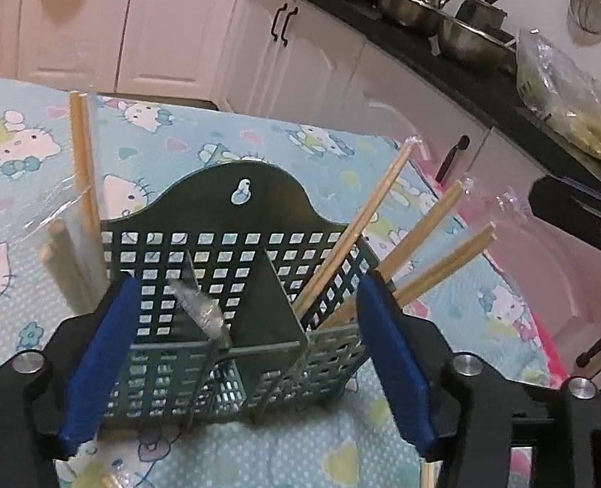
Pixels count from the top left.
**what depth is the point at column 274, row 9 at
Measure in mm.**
1197

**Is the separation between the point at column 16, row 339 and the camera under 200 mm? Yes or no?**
no

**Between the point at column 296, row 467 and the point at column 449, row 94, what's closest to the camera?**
point at column 296, row 467

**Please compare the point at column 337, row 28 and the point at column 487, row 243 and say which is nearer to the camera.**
point at column 487, row 243

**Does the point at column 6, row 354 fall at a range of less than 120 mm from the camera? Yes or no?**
no

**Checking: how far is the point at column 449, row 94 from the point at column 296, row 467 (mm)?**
639

